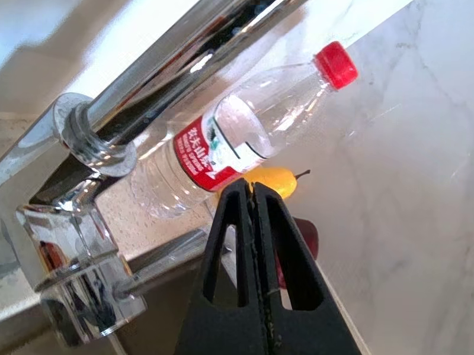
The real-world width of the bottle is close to 58 mm.
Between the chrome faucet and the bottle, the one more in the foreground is the chrome faucet.
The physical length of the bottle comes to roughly 204 mm.
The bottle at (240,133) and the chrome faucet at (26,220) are 169 mm apart.
